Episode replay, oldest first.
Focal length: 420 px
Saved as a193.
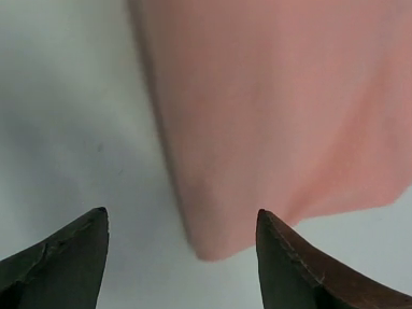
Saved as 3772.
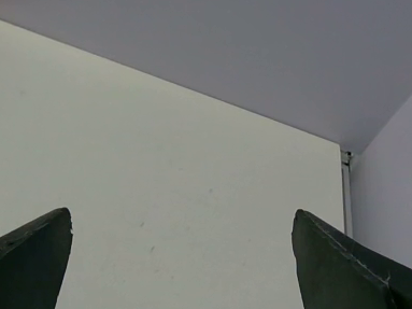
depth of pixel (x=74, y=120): 61.3 cm
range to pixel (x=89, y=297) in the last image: 45.8 cm
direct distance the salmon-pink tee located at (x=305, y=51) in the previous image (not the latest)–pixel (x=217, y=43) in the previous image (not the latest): 4.3 cm
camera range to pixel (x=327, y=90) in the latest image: 69.0 cm
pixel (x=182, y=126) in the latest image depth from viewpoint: 67.2 cm
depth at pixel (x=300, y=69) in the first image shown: 18.8 cm
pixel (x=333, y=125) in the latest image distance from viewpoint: 73.6 cm
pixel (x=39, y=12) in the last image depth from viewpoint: 68.5 cm
